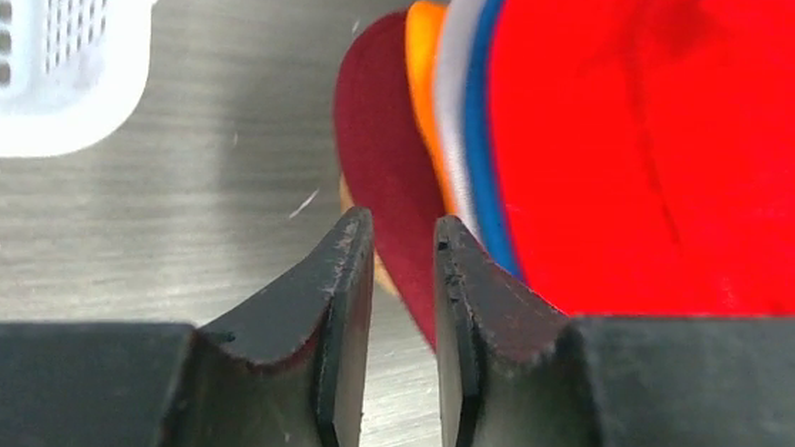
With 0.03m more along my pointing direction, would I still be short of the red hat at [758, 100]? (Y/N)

Y

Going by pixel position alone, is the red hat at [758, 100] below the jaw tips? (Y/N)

N

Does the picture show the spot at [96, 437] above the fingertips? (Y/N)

N

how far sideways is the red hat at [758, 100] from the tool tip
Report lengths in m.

0.112m right

